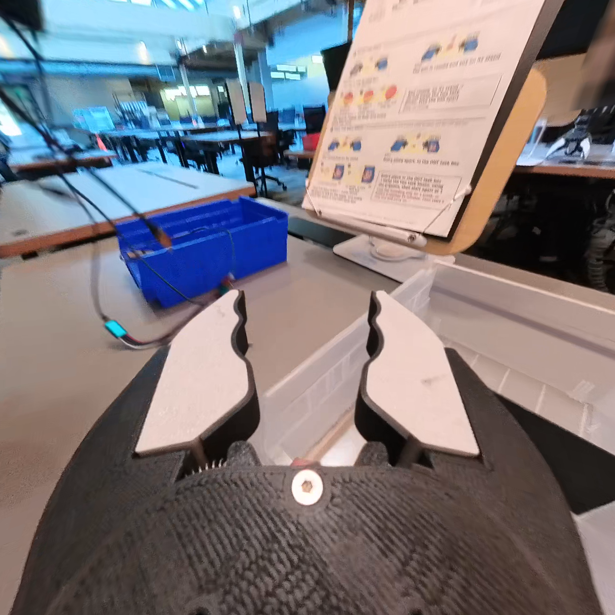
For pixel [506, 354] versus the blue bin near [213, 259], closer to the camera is pixel [506, 354].
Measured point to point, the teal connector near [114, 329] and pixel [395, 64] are sixty centimetres apart.
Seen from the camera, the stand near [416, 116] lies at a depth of thirty-nine centimetres.
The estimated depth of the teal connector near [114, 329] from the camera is thirty-nine centimetres.
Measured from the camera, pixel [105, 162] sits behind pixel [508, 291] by two hundred fourteen centimetres.
